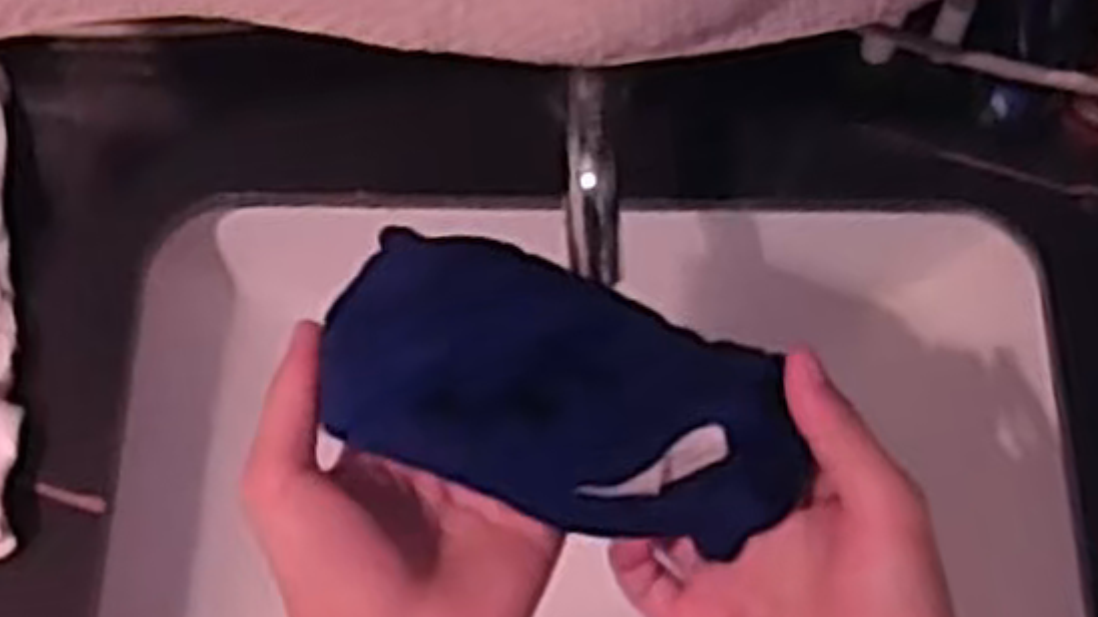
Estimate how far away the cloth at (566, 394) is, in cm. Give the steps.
Edge pixels: (330, 307), (808, 494)
True size ≈ 16.7 cm
Size in pixels = √((808 − 330)² + (494 − 307)²) = 513 px
Focal length ≈ 1510 px
Distance from the camera = focal length × true size / size in pixels = 1510 × 16.7 / 513 = 49.2 cm
